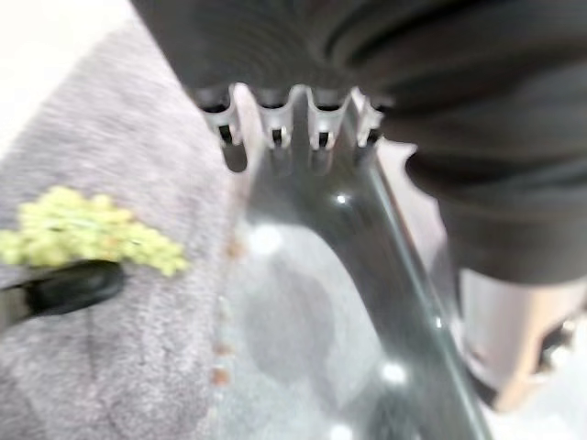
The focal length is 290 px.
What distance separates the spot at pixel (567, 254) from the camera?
roughly 12.6 cm
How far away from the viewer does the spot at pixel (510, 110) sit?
roughly 7.5 cm
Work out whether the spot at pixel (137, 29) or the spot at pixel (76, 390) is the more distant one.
the spot at pixel (137, 29)
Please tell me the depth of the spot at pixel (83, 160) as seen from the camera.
roughly 52.8 cm
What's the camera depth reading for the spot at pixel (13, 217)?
roughly 46.9 cm
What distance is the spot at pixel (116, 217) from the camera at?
roughly 52.9 cm
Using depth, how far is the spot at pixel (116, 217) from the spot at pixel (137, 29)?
roughly 41.3 cm
